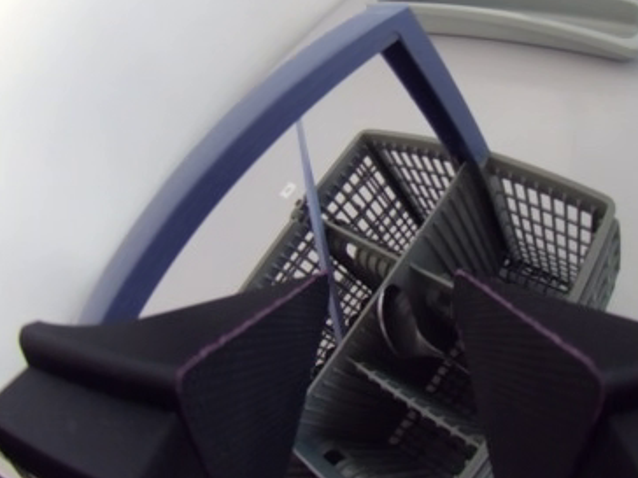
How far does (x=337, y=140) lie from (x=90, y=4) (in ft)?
1.39

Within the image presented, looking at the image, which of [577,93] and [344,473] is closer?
[344,473]

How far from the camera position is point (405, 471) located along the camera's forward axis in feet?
0.60

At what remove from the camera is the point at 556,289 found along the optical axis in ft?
0.71

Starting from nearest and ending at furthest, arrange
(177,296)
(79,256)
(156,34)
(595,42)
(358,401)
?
1. (358,401)
2. (595,42)
3. (177,296)
4. (156,34)
5. (79,256)

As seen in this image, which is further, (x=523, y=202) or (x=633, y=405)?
(x=523, y=202)

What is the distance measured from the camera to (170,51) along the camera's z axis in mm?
537

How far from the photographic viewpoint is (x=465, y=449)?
20.8cm

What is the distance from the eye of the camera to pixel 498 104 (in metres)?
0.33

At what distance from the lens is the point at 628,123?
0.796ft

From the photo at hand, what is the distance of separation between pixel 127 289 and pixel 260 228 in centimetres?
34.0

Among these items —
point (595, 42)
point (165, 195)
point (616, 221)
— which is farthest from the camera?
point (595, 42)

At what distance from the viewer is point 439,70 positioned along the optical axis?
5.07 inches

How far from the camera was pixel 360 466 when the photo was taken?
0.536 feet

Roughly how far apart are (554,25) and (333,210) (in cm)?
28.1

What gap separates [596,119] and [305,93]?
0.29m

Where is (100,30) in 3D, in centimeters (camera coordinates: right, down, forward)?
(-33.5, -28.3, 46.0)

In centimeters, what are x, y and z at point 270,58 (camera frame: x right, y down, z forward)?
(-9.3, -30.9, 63.9)

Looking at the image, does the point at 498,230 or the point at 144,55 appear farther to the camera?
the point at 144,55

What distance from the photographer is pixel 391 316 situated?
15.9 cm

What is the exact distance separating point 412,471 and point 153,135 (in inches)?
22.72

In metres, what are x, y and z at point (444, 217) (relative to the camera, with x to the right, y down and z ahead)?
(0.057, -0.009, 0.175)

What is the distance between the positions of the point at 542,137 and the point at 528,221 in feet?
0.49
